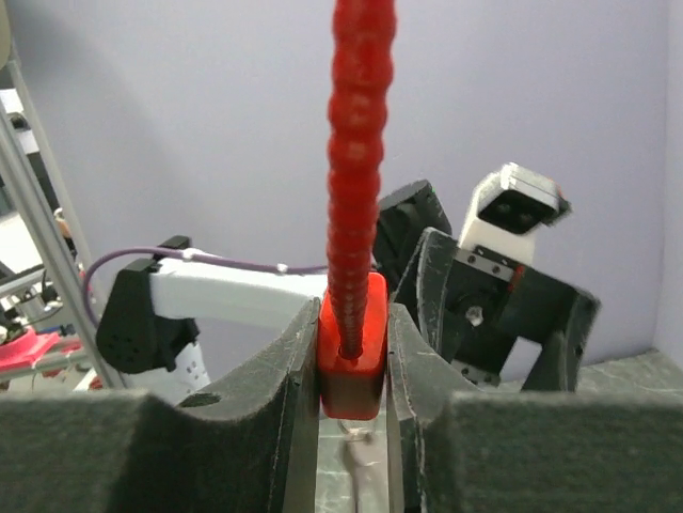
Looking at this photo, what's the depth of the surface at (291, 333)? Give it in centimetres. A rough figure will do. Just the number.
11
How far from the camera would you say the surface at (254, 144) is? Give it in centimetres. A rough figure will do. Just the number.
77
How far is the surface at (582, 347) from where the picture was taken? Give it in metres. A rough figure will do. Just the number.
0.31
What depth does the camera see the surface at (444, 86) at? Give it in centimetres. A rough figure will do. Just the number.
71
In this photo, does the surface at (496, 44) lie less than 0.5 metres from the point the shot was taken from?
nope
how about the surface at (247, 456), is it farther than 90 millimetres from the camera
nope
